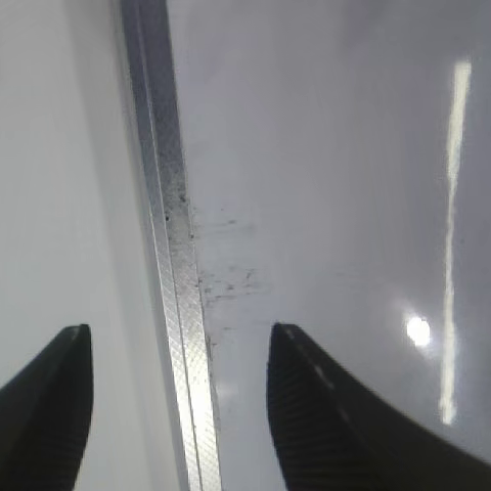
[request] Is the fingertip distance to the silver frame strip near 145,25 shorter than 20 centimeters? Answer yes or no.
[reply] yes
